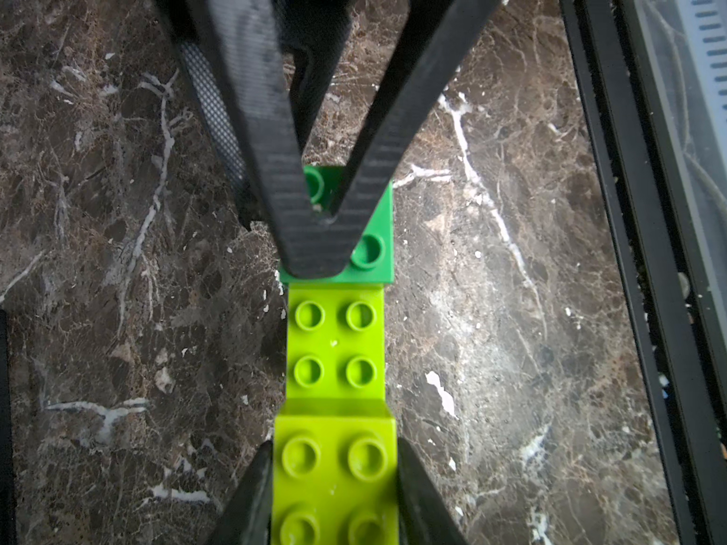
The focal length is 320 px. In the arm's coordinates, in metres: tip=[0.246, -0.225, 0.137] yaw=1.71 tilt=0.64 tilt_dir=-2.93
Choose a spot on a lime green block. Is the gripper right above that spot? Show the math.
Lime green block: pixel (333, 522)
Going straight down, the gripper lands at: (327, 452)
Error right in the image ≈ 0.002 m
Error up in the image ≈ -0.008 m
Image right, in the arm's axes = (cos(yaw), sin(yaw)) = (cos(1.71), sin(1.71)) = (-0.139, 0.990)
Image up, in the arm's axes = (-sin(yaw), cos(yaw)) = (-0.990, -0.139)
Move = error right · image right + error up · image up = 0.002 · (-0.139, 0.990) + (-0.008) · (-0.990, -0.139) = (0.008, 0.003) m
New position = tip + move = (0.246, -0.225) + (0.008, 0.003) = (0.254, -0.222) m
Distance to move = √(0.008² + 0.003²) = 0.009 m
Lined up (within 0.02 m)? 0.009 < 0.02, so yes
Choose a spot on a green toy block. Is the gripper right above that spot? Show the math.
Green toy block: pixel (337, 328)
Going straight down, the gripper lands at: (327, 452)
Error right in the image ≈ 0.003 m
Error up in the image ≈ 0.034 m
Image right, in the arm's axes = (cos(yaw), sin(yaw)) = (cos(1.71), sin(1.71)) = (-0.139, 0.990)
Image up, in the arm's axes = (-sin(yaw), cos(yaw)) = (-0.990, -0.139)
Move = error right · image right + error up · image up = 0.003 · (-0.139, 0.990) + 0.034 · (-0.990, -0.139) = (-0.034, -0.002) m
New position = tip + move = (0.246, -0.225) + (-0.034, -0.002) = (0.212, -0.227) m
Distance to move = √((-0.034)² + (-0.002)²) = 0.034 m
Lined up (within 0.02 m)? 0.034 ≥ 0.02, so no
